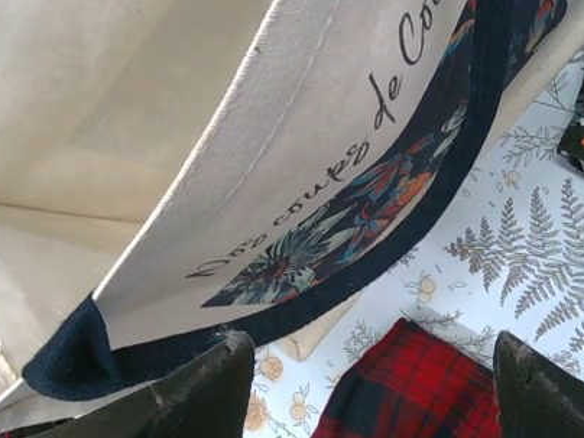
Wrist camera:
Q1. how far do the fingers have to go forward to get to the canvas bag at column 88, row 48
Roughly is fine. Tell me briefly.
A1. Approximately 185 mm.

Q2. How far sideways must you move the gripper to be aligned with the canvas bag? Roughly is fine. Tell me briefly.
A2. I'd say 144 mm to the left.

